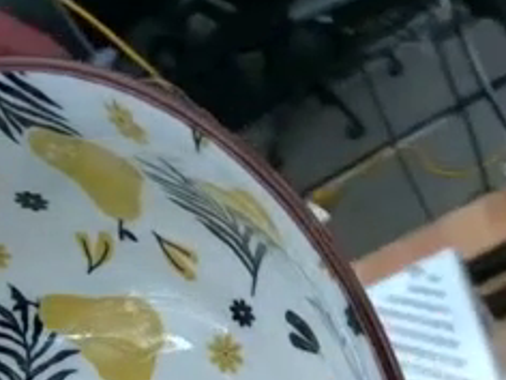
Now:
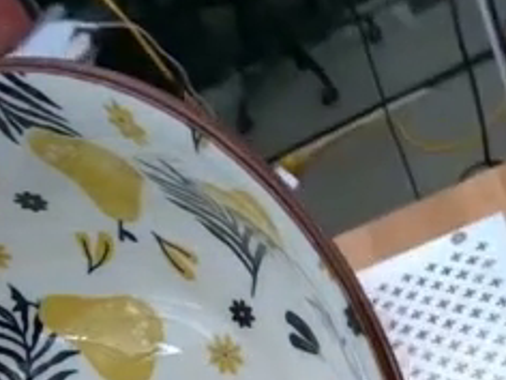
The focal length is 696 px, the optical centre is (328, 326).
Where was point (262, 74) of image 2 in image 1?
[290, 113]
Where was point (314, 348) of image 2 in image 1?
moved
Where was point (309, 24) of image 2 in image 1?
[335, 62]
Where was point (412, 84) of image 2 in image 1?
[434, 114]
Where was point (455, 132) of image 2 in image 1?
[477, 157]
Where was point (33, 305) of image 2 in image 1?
moved
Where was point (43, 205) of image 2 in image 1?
moved
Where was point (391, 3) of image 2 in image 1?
[411, 36]
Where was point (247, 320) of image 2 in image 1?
moved
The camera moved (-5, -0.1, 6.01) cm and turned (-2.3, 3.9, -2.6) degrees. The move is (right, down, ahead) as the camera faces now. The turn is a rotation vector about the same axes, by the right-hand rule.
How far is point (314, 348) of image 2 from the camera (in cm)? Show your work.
Match in image 1: it moved, so can't triangulate
Estimated depth ~ 12.5 cm
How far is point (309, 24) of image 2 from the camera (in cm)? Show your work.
Match in image 1: (335, 62)
Lens distortion: small
With the camera's turn undone = (335, 62) rotated by (2.3, -3.9, 2.6) degrees = (300, 29)
Parallax in x = 300 - 309 = -9 px, too small to triangulate
Estimated depth ~ 312.7 cm
